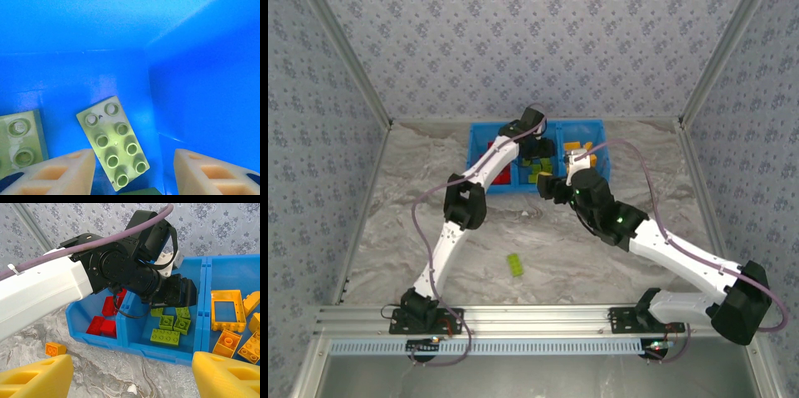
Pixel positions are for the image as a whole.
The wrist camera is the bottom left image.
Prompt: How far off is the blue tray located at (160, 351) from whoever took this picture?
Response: 12.1 inches

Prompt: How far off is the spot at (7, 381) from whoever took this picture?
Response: 2.6 inches

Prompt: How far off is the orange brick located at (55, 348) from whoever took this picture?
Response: 16.6 inches

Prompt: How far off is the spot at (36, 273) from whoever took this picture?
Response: 6.6 inches

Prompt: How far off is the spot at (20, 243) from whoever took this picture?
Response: 25.3 inches

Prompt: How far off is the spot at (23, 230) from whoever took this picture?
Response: 25.6 inches

